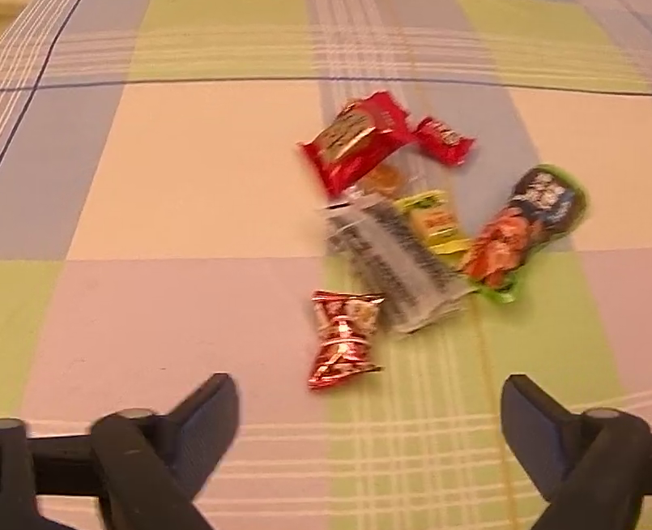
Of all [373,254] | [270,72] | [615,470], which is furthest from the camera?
[270,72]

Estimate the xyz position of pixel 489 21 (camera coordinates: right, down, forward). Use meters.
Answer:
(0.150, -0.226, 0.517)

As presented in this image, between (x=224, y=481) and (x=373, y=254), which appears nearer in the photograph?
(x=224, y=481)

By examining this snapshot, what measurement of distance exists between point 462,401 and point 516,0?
1.499 ft

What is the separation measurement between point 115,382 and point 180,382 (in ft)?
0.10

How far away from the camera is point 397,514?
0.779 ft

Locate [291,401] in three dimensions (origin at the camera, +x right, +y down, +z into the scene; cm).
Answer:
(-1.6, 6.2, 27.1)

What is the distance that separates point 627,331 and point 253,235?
0.21 meters

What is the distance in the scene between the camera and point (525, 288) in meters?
0.32

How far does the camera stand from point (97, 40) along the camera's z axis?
1.528ft

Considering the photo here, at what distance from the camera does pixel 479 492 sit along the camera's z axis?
0.24m

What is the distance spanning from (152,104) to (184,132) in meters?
0.04

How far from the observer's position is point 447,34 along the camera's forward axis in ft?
1.62

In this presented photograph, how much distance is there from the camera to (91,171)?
36.5cm

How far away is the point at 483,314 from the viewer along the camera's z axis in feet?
1.00

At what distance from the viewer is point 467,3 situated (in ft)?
1.77

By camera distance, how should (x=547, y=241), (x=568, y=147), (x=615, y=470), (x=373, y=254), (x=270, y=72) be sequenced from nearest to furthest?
(x=615, y=470)
(x=373, y=254)
(x=547, y=241)
(x=568, y=147)
(x=270, y=72)

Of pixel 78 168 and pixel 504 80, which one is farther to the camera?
pixel 504 80

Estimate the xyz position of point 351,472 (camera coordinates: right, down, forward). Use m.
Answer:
(0.010, 0.089, 0.250)

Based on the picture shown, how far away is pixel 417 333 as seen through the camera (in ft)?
0.98

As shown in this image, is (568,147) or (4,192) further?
(568,147)

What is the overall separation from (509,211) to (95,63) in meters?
0.34

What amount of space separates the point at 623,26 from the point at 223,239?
1.586 ft
